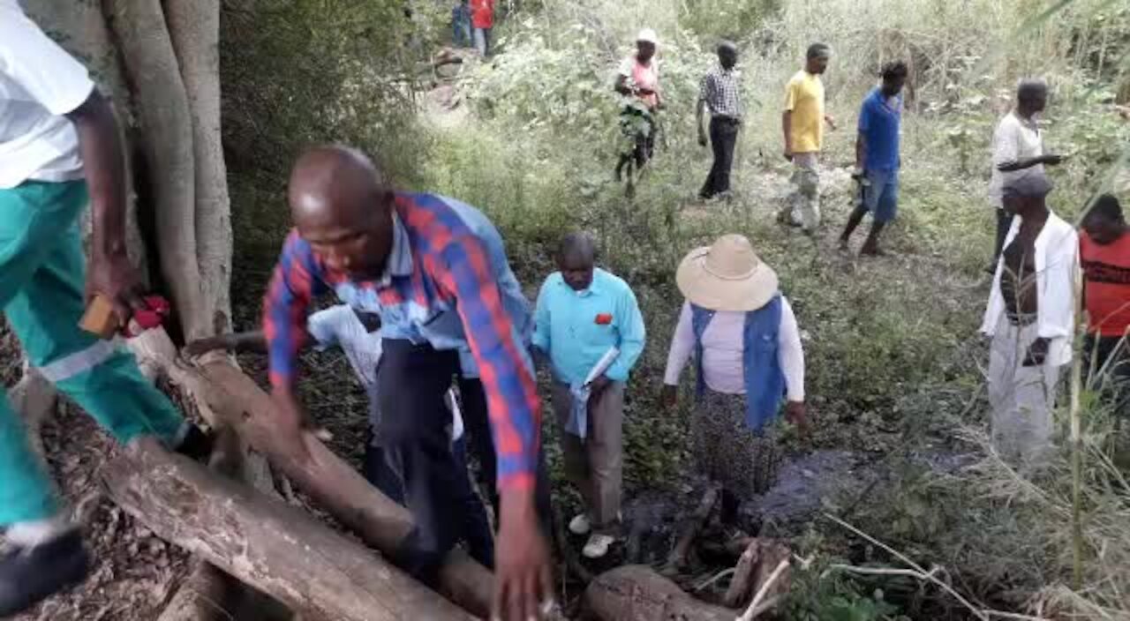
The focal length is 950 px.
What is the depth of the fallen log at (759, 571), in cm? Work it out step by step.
Edge pixels: (767, 537), (740, 608)
Actual span ≈ 22.9 cm
Span in pixels = √((767 - 740)² + (608 - 537)²) = 76 px
Depth = focal length · actual span / span in pixels = 950 · 22.9 / 76 = 286.2 cm
